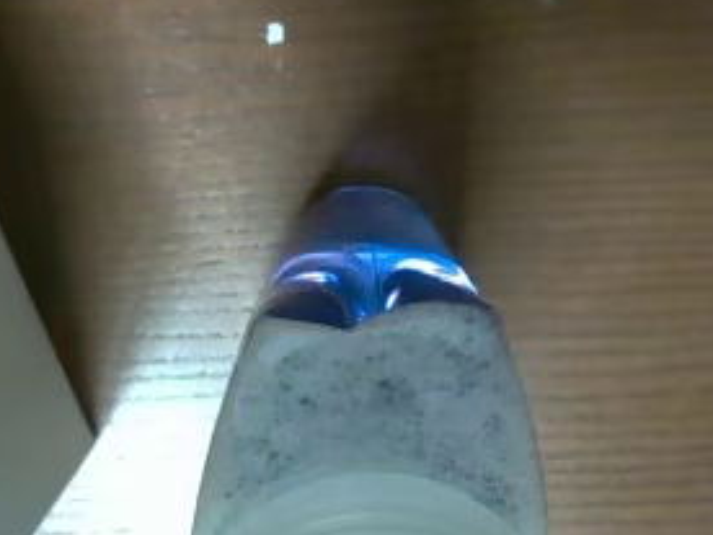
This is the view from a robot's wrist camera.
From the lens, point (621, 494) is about 8.5 inches away.
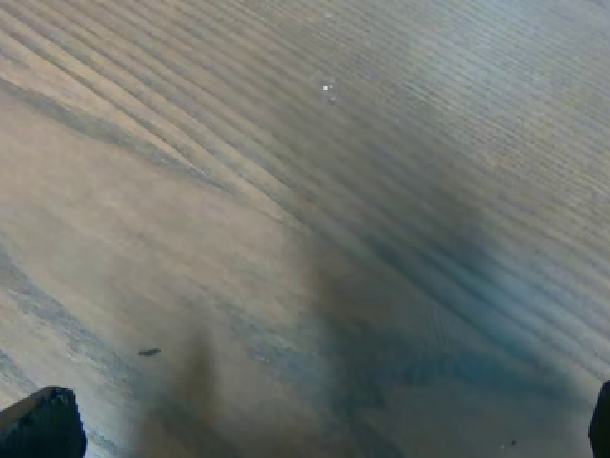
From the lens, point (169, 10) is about 8.8 inches away.
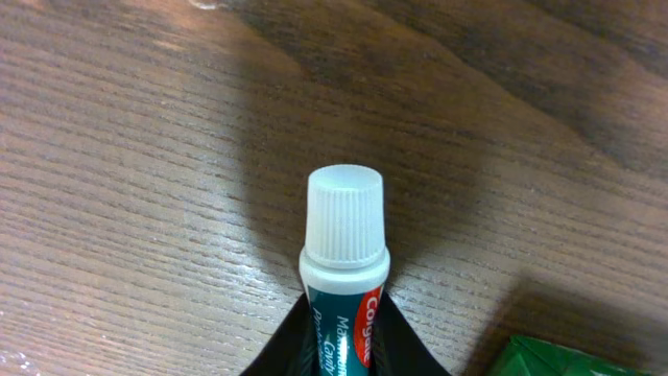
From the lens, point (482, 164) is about 3.3 inches away.
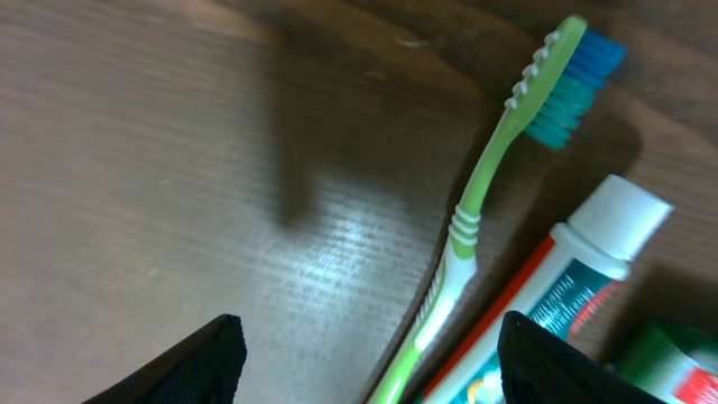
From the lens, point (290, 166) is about 4.6 inches away.
